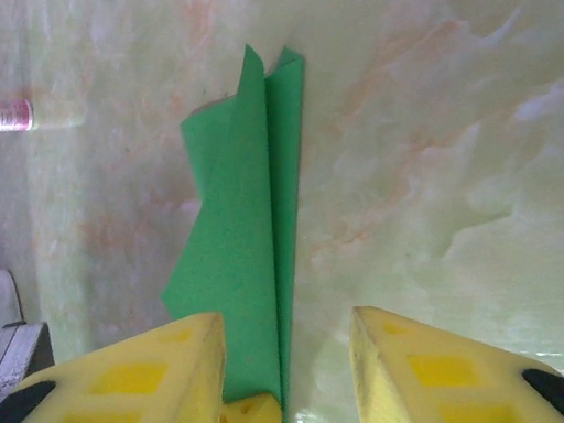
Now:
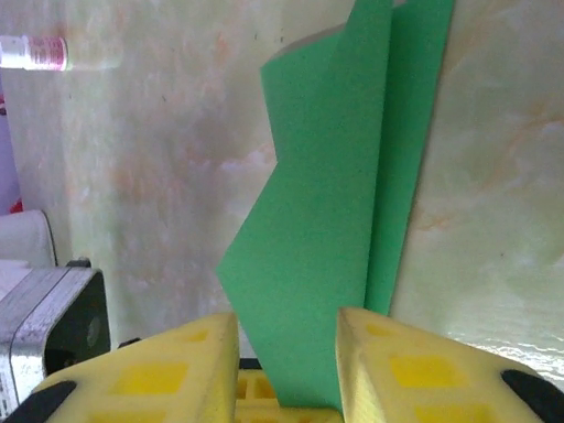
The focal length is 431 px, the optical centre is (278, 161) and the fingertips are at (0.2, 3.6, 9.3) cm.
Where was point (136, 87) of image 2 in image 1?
[100, 141]
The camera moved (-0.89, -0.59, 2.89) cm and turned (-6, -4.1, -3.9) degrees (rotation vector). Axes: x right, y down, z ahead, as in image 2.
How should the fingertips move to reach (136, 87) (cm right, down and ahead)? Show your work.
Match in image 1: (100, 141)
Lens distortion: small
Without the rotation = (100, 141) rotated by (6, 4.1, 3.9) degrees = (137, 86)
Shift in x = 137 - 136 = 1 px, too small to triangulate
Estimated depth: about 28.6 cm
Right of the camera = (x - centre x) * depth / focal length = (136 - 278) * 28.6 / 431 = -9.4 cm
Down from the camera = (y - centre y) * depth / focal length = (87 - 161) * 28.6 / 431 = -4.9 cm
From the fingertips = (right, down, depth) - fingertips = (-9.4, -4.9, 28.6) - (0.2, 3.6, 9.3) = (-9.6, -8.5, 19.3) cm
Between the fingers? no
